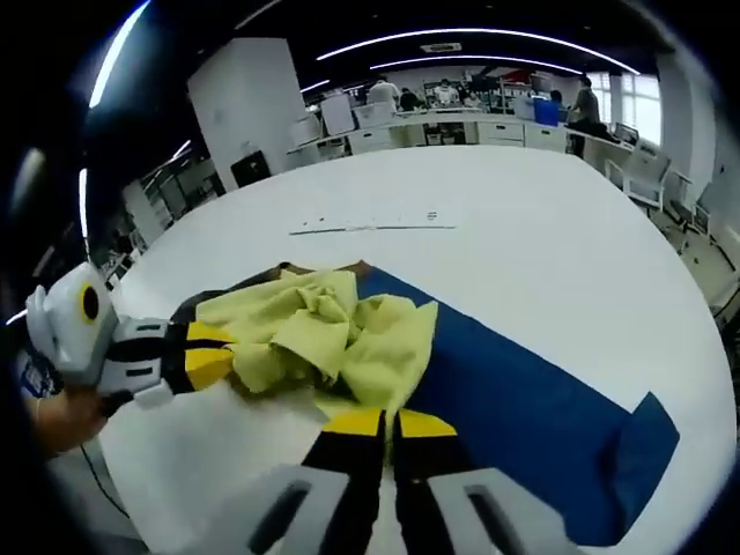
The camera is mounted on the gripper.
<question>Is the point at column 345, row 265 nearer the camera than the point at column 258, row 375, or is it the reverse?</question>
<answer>The point at column 258, row 375</answer>
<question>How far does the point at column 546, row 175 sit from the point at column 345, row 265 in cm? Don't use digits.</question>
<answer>Fifty-two centimetres</answer>
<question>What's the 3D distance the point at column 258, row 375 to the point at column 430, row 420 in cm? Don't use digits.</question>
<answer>Thirteen centimetres</answer>
